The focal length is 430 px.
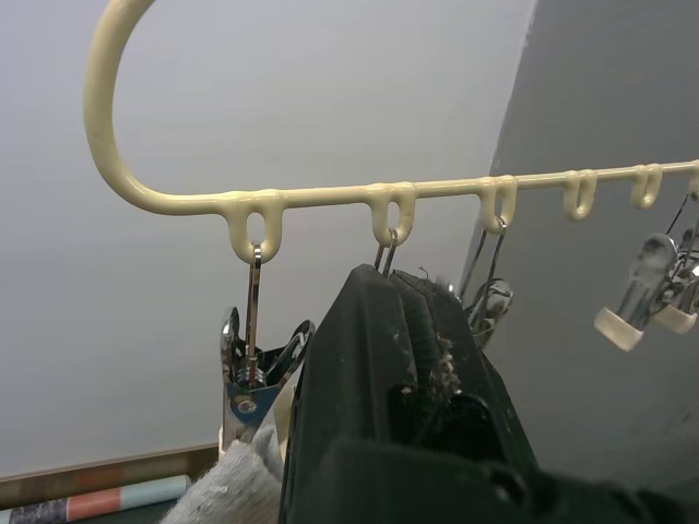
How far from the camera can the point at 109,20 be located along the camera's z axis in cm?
9.8

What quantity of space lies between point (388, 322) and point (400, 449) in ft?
0.07

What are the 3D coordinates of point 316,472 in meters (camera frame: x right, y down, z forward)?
(-0.004, 0.028, 0.057)

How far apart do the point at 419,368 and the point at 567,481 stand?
25 mm

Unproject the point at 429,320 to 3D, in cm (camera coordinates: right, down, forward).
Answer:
(1.4, 1.0, 7.6)

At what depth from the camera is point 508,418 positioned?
64 mm

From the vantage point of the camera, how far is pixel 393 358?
65 mm

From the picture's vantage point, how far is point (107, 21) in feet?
0.32

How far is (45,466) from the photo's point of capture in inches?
30.85

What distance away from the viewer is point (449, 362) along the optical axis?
0.224 feet

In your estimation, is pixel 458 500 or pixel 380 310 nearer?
pixel 458 500

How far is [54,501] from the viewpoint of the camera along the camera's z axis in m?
0.82

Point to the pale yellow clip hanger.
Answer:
(316, 198)

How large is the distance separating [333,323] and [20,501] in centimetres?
106.2

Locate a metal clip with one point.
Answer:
(249,371)

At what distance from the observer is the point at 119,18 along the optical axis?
96 millimetres
